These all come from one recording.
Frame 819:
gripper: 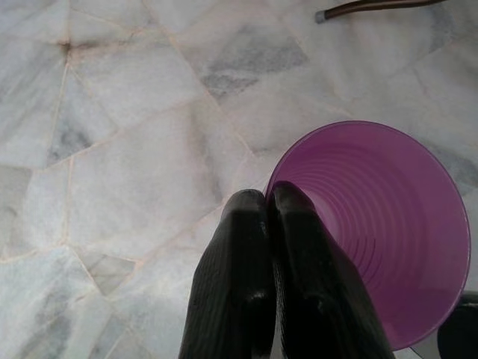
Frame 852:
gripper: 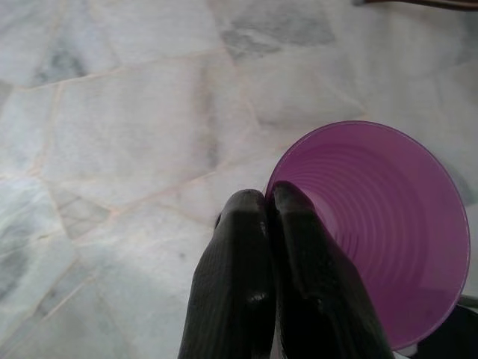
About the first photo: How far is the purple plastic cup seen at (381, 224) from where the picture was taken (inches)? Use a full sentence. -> The purple plastic cup seen at (381, 224) has a depth from the camera of 5.1 inches.
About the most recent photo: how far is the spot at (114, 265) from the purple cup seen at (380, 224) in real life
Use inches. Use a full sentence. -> A straight line from the purple cup seen at (380, 224) to the spot at (114, 265) would be 24.3 inches long.
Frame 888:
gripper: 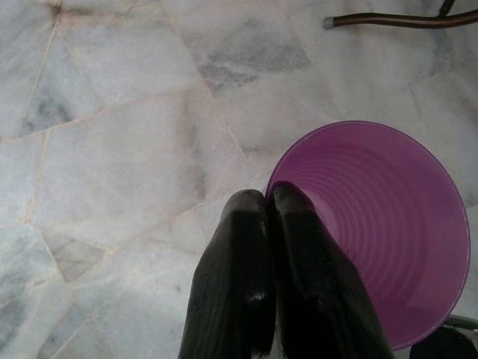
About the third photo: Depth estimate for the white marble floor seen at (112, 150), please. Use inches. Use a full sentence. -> The distance from the camera to the white marble floor seen at (112, 150) comes out to 26.5 inches.
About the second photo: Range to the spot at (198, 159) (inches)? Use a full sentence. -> The distance from the camera to the spot at (198, 159) is 26.0 inches.
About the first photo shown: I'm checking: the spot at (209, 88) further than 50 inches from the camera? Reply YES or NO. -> NO
